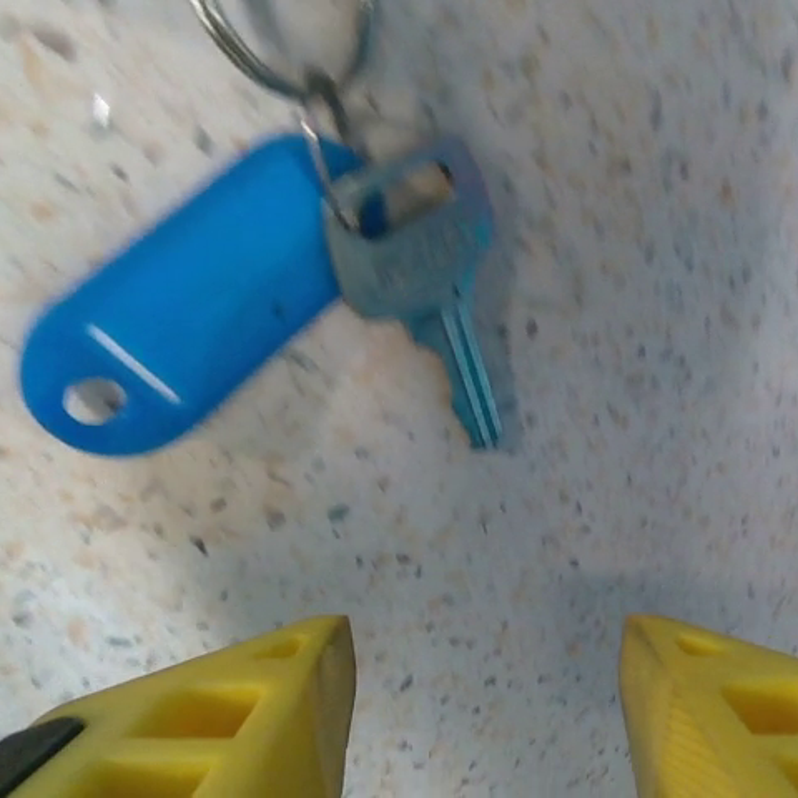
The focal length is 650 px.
For the blue-tagged key located at (418,266), what's the left/right correction for the gripper? Use a full sentence. The horizontal offset in the image from the tool tip to the blue-tagged key located at (418,266) is 0.9 centimeters left.
Along the viewing direction, how far away is the blue-tagged key located at (418,266)? Use a full sentence. From the lens, the blue-tagged key located at (418,266) is about 8.6 centimeters away.
